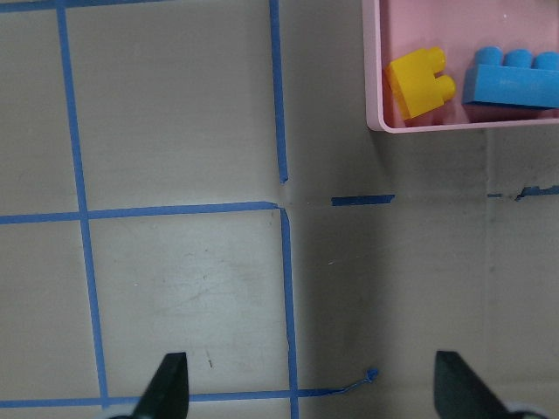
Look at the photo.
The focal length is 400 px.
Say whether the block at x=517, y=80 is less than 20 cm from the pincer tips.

no

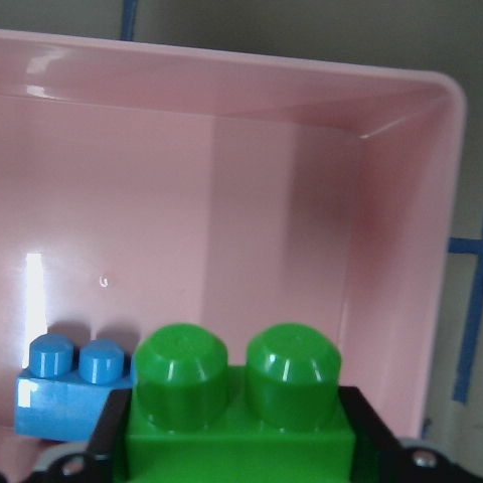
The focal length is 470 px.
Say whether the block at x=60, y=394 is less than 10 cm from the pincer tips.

no

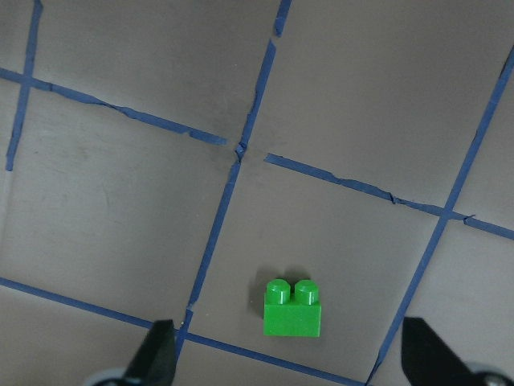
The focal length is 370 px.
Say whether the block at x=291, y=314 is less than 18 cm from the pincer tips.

no

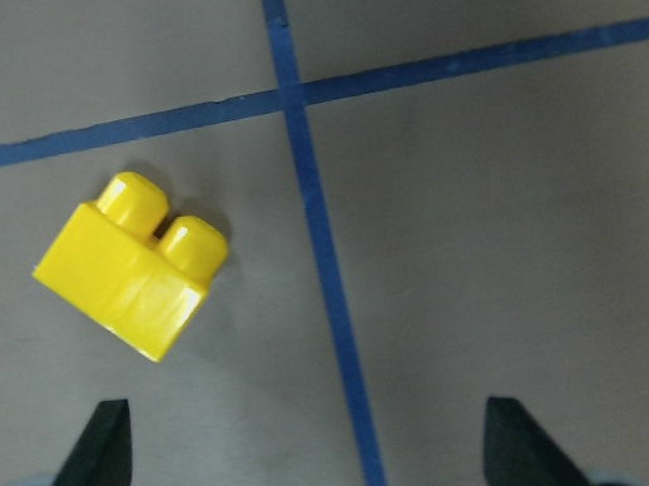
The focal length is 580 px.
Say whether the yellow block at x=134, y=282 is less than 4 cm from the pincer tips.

no

